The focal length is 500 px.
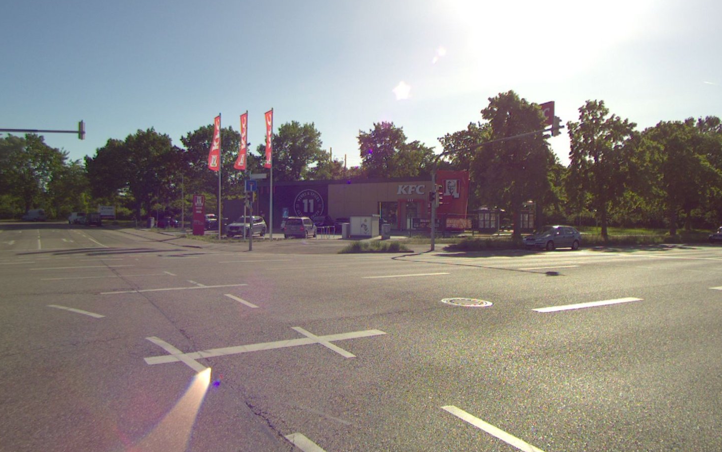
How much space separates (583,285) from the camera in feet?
35.3

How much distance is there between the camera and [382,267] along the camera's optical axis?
1455cm

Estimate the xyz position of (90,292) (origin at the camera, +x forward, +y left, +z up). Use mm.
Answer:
(8681, 4919, -1166)

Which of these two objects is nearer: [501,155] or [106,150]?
[501,155]

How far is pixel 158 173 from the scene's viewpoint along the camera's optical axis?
77.1 meters

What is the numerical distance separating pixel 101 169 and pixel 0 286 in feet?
240

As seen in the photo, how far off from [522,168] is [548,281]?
28.3 metres

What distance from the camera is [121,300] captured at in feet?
25.9

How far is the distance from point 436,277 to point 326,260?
251 inches

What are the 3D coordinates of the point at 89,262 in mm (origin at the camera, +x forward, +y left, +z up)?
(15887, 9022, -1176)

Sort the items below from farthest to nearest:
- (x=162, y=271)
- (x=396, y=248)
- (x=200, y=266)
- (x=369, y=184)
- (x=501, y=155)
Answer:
(x=369, y=184) → (x=501, y=155) → (x=396, y=248) → (x=200, y=266) → (x=162, y=271)

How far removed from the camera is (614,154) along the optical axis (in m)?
45.5

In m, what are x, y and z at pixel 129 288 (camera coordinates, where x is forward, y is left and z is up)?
(9.53, 4.59, -1.20)

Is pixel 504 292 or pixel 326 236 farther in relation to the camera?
pixel 326 236

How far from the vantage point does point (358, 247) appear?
1018 inches

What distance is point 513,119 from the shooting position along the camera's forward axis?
126 feet

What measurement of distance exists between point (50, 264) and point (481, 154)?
31.8 m

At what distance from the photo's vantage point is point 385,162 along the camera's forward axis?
77393mm

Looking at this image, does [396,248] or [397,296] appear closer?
[397,296]

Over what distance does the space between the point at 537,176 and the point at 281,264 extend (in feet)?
90.1

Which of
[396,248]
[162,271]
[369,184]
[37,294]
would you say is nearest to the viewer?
[37,294]

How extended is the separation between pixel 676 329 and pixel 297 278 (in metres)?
7.04

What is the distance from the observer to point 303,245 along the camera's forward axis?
91.4ft
